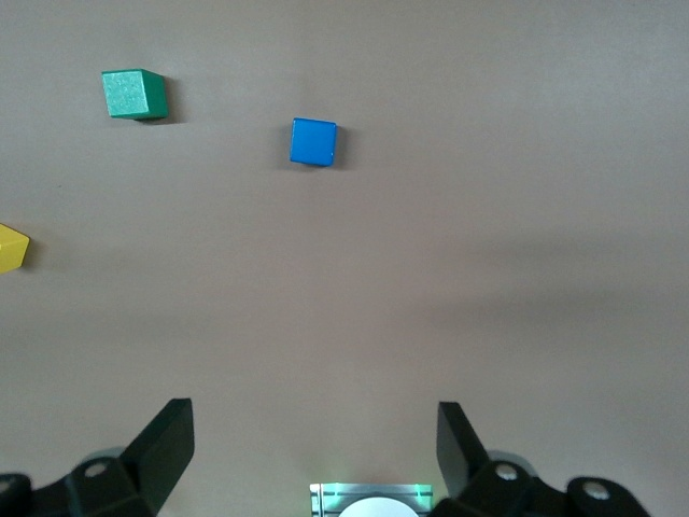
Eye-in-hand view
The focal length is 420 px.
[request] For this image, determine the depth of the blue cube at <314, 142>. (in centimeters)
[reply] ~48.4 cm
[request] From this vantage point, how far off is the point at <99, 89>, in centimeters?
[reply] ~52.2 cm
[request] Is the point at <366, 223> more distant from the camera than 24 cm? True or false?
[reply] true
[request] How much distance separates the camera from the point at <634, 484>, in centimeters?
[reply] ~64.5 cm
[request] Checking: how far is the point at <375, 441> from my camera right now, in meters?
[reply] ~0.640 m
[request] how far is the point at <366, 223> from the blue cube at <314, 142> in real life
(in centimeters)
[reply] ~12.9 cm
